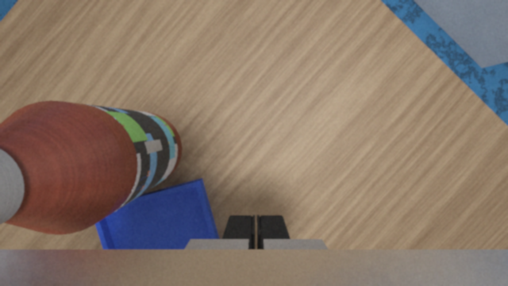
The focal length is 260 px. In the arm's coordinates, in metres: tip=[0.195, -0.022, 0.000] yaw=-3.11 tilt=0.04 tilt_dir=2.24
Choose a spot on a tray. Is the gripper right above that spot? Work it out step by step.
Tray: at (160, 219)
Where the gripper would land: (253, 187)
Gap right in the picture ≈ -0.085 m
Gap up in the picture ≈ -0.028 m
Picture right, in the arm's axes = (cos(yaw), sin(yaw)) = (cos(-3.11), sin(-3.11)) = (-1.000, -0.032)
Picture up, in the arm's axes = (-sin(yaw), cos(yaw)) = (0.032, -1.000)
Move = gap right × picture right + gap up × picture up = -0.085 × (-1.000, -0.032) + (-0.028) × (0.032, -1.000) = (0.084, 0.031) m
New position = tip + move = (0.195, -0.022) + (0.084, 0.031) = (0.279, 0.009) m
Length of the move = √(0.084² + 0.031²) = 0.090 m
Lined up (within 0.02 m)? 0.090 ≥ 0.02, so no
